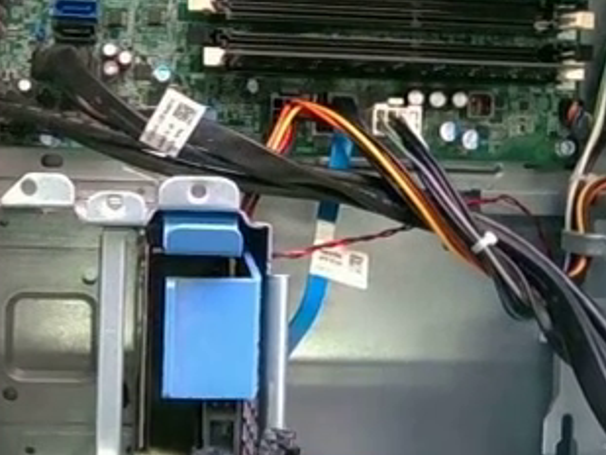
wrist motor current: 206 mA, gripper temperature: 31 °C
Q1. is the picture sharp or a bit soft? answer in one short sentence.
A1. it's a bit soft, so the fine details are blurry.

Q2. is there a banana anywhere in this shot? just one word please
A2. no

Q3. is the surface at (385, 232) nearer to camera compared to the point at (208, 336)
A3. no

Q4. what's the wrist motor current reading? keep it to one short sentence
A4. the wrist motor current is 206 mA.

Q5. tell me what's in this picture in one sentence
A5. it's the inside of a computer case, with a green circuit board along the top, bundles of black and coloured cables, and a blue part in a metal bracket below.

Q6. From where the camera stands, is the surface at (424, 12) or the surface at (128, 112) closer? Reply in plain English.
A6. The nearer one is the surface at (128, 112).

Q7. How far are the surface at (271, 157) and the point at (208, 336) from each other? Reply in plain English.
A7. Best guess: 3.4 in.

